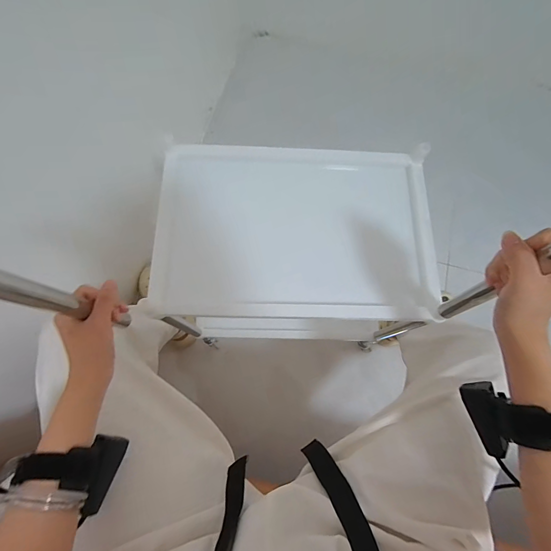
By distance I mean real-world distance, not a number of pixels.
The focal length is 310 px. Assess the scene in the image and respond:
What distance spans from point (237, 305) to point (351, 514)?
30.5 cm

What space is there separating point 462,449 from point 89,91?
84.3 centimetres

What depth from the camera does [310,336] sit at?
0.774 meters

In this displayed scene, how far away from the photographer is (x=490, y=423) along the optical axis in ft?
1.078

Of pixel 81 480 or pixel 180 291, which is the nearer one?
pixel 81 480

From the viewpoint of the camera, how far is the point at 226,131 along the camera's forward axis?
1036 mm

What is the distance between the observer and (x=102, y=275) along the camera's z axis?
1.889 feet

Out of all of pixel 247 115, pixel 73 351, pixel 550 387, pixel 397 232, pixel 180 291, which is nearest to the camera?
pixel 550 387

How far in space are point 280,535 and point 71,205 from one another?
573 millimetres

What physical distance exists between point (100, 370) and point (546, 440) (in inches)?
16.81

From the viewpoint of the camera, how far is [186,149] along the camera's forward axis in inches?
21.40

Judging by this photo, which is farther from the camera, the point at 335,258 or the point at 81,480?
the point at 335,258

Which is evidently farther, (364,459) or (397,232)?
(397,232)

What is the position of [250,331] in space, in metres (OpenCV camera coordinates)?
(-0.061, 0.138, 0.773)

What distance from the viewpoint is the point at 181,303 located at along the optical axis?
0.478 m

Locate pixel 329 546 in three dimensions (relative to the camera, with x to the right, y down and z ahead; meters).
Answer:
(0.054, 0.272, 0.317)

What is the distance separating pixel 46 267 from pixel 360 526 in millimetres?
558

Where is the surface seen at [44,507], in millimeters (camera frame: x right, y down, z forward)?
(-194, 195, 264)

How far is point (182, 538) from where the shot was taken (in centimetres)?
32.9

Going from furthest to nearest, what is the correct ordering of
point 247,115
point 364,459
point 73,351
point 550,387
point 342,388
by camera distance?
point 247,115 → point 342,388 → point 364,459 → point 73,351 → point 550,387

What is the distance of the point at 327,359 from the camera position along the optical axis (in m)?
0.948

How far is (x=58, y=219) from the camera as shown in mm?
523

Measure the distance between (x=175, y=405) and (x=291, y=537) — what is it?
0.729ft
